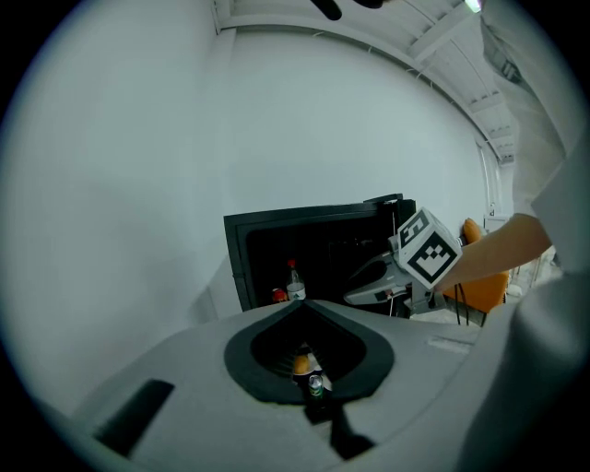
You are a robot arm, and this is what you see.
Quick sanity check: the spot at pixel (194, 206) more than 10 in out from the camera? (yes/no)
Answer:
yes
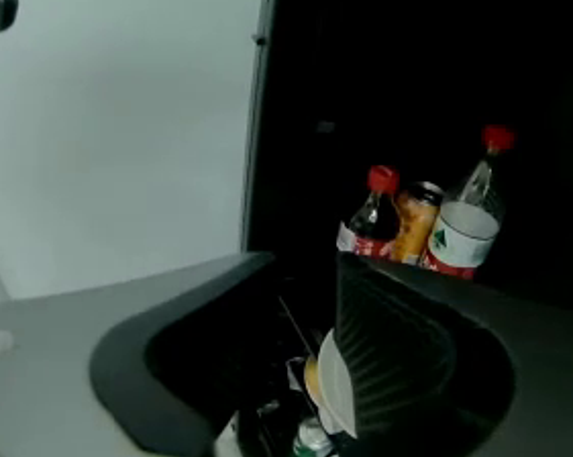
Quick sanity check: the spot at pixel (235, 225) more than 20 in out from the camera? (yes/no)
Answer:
yes
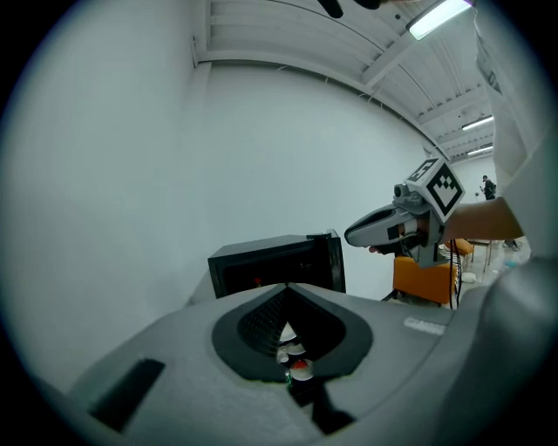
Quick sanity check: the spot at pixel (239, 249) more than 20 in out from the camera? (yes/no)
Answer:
no
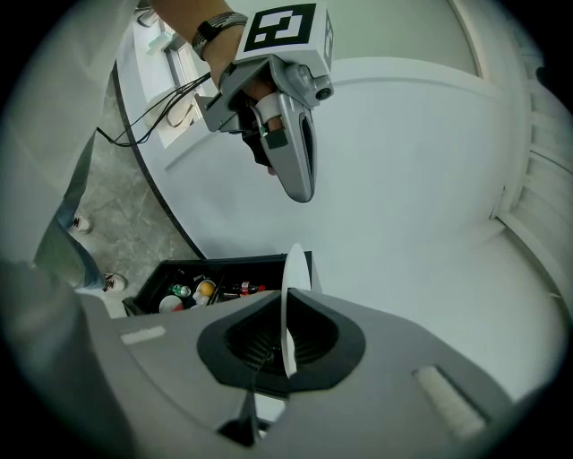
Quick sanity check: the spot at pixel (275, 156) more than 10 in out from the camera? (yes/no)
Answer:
no
